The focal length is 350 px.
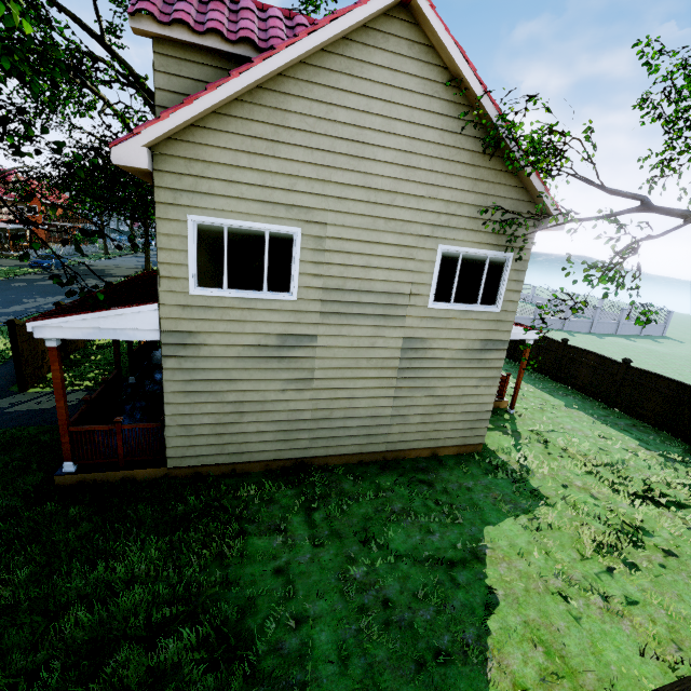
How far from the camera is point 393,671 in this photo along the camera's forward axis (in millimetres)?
4480

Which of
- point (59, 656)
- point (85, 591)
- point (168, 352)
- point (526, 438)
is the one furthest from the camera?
point (526, 438)

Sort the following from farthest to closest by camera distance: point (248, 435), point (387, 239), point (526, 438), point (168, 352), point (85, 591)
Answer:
point (526, 438), point (248, 435), point (387, 239), point (168, 352), point (85, 591)

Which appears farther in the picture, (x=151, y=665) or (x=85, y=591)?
(x=85, y=591)

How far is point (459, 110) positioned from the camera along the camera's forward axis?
22.2 ft

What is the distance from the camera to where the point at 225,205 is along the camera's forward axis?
20.2ft

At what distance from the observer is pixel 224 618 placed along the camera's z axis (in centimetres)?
484

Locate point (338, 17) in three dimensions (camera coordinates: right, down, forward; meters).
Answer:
(-0.12, -5.59, 5.89)

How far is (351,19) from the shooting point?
18.4 feet

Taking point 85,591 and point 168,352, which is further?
point 168,352

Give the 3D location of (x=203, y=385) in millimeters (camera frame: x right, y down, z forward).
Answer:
(-2880, 821, 7008)

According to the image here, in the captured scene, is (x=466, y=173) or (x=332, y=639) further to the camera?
(x=466, y=173)

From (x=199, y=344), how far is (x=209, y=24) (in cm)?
533

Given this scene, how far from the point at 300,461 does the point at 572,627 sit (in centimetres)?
562

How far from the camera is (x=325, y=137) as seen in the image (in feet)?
20.6

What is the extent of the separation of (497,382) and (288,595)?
22.5 ft

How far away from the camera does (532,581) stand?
5.96 metres

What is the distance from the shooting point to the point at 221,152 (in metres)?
5.89

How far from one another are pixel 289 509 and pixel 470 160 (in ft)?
26.3

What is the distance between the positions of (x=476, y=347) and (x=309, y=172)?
18.3 feet

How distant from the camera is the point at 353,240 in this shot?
6.98 m

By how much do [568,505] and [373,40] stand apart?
1017cm

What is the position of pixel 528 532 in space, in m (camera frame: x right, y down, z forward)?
(3.72, 3.81, 7.03)
